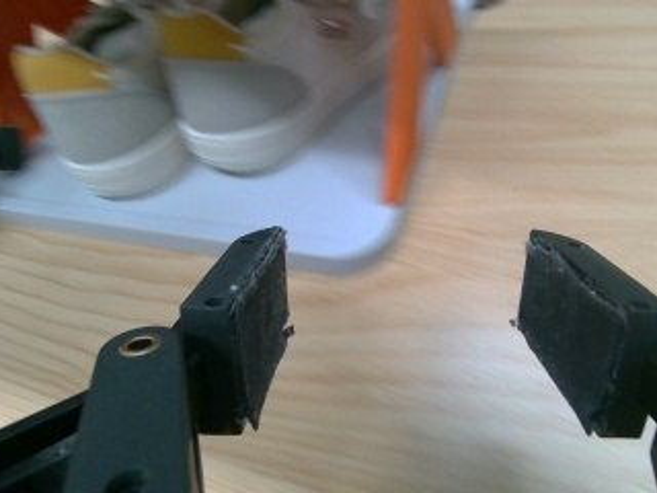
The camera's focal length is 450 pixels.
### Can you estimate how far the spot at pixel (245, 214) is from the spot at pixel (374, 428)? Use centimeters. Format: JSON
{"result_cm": 11.0}

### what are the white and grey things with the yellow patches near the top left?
They're a pair of shoes, seen from the heel end.

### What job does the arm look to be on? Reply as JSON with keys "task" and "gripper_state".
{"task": "probably picking up or placing shoes on a rack", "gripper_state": "open and empty"}

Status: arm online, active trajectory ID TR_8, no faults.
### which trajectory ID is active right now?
TR_8

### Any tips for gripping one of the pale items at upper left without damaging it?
Grip it gently by the heel or sides so the soft upper doesn't get crushed.

